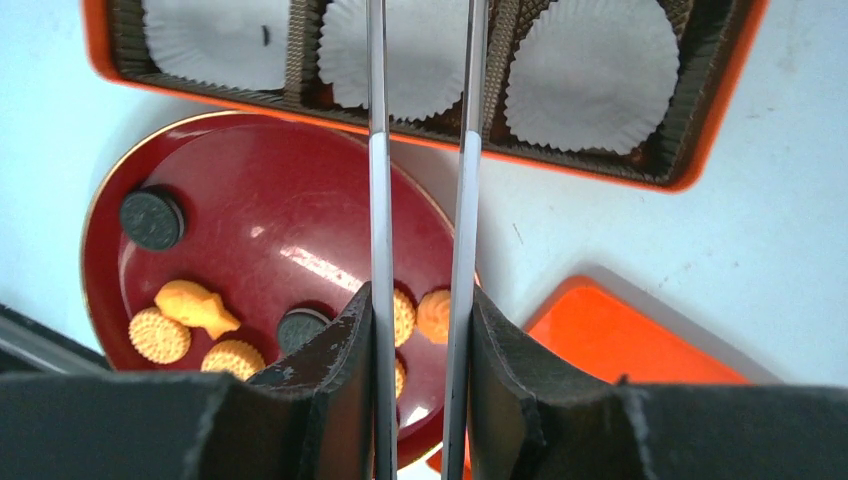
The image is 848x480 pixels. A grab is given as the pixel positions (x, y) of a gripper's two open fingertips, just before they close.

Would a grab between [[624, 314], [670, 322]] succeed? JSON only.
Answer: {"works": false, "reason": "slips"}

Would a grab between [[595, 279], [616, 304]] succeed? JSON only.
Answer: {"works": false, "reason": "too_narrow"}

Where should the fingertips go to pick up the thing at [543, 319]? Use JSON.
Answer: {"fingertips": [[608, 322], [635, 279]]}

